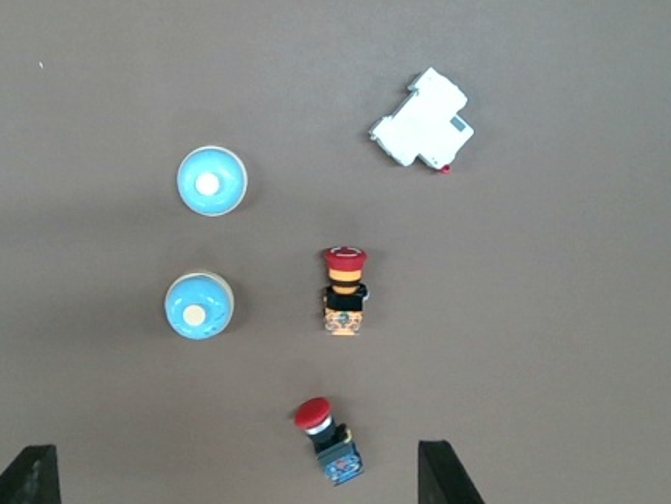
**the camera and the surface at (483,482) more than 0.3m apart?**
yes

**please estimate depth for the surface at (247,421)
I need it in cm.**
The depth is 60.4cm.

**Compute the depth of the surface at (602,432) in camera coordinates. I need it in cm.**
62.6cm, roughly.

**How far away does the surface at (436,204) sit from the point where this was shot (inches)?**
Roughly 22.5in.

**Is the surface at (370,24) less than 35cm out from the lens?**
no

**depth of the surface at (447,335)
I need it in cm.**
The depth is 59.7cm.

